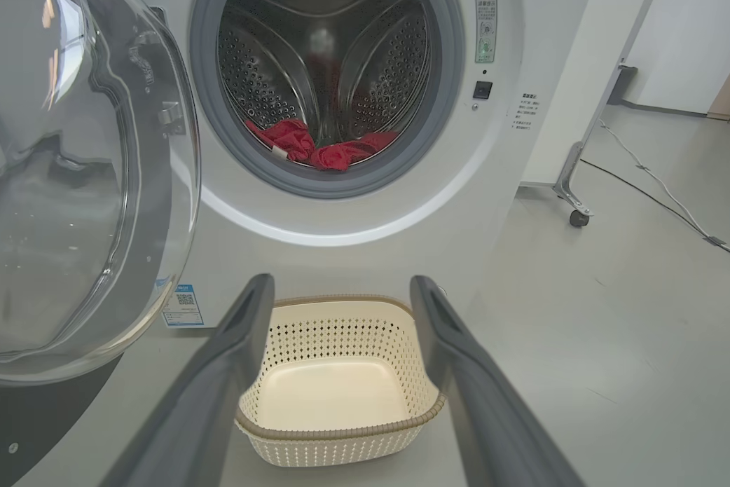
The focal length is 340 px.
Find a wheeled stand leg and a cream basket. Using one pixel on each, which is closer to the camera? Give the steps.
Wheeled stand leg: pixel (580, 216), depth ≈ 110.6 cm
Cream basket: pixel (340, 401), depth ≈ 56.2 cm
Depths: 56.2 < 110.6
Answer: cream basket
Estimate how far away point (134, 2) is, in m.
0.30
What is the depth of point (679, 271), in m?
0.96
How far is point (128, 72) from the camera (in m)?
0.30
